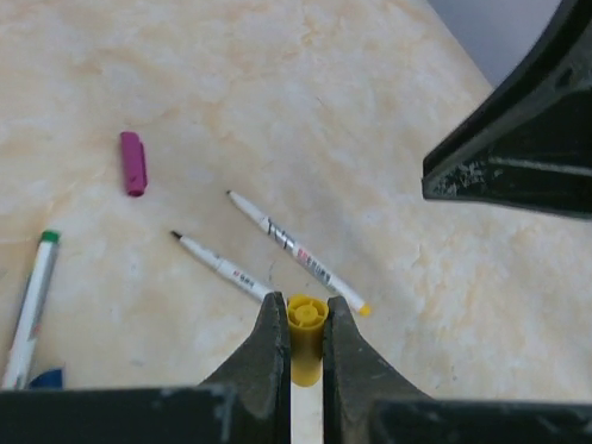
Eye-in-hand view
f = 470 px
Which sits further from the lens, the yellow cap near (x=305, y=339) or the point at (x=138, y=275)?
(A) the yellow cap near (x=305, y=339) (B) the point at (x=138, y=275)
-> (B)
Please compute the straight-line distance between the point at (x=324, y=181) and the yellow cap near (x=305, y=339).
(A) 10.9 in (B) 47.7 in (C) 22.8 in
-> (A)
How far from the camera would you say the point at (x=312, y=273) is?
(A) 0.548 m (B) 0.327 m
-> (B)
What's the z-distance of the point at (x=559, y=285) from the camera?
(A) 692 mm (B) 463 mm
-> (B)
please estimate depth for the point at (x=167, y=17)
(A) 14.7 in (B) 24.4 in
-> (A)
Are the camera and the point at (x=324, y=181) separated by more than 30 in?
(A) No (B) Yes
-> (A)
